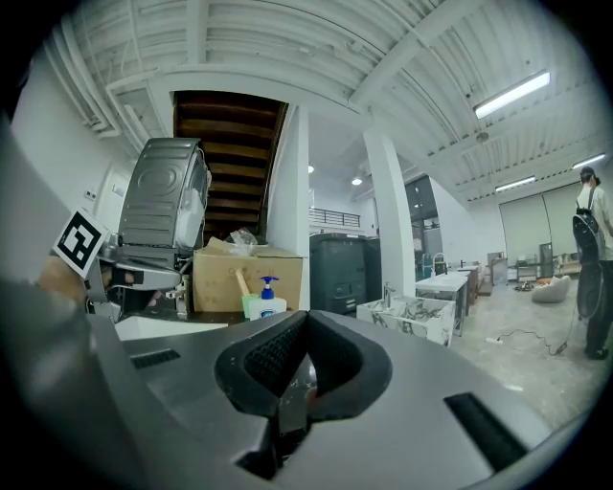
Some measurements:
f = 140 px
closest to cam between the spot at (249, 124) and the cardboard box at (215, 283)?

the cardboard box at (215, 283)

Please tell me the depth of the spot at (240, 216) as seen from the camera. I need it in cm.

approximately 237.7 centimeters

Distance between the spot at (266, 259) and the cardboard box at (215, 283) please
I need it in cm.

approximately 25.8 centimeters

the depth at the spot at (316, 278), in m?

approximately 1.245 meters

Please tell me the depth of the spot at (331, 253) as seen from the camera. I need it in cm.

approximately 120.6 centimeters

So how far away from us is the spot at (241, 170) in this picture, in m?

approximately 1.811 meters

